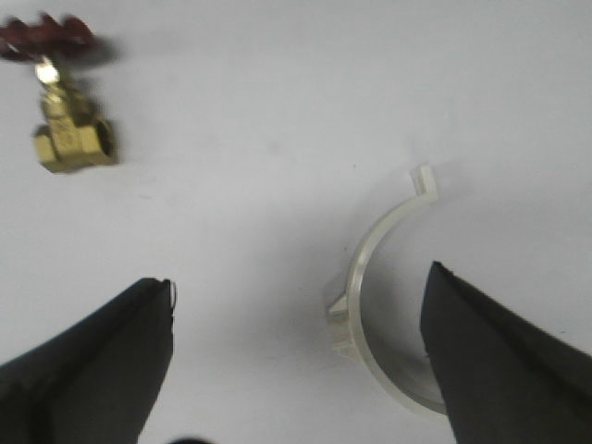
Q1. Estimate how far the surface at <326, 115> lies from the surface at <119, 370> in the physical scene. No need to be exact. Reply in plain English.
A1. That's roughly 21 centimetres.

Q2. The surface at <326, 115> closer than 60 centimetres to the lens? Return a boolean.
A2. true

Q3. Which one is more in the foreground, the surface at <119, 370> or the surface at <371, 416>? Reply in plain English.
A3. Should be the surface at <119, 370>.

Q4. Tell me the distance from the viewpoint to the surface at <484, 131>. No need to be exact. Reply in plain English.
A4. Around 26 centimetres.

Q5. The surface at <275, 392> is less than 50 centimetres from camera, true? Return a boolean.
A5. true

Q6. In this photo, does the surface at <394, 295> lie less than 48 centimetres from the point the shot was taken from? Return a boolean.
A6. true

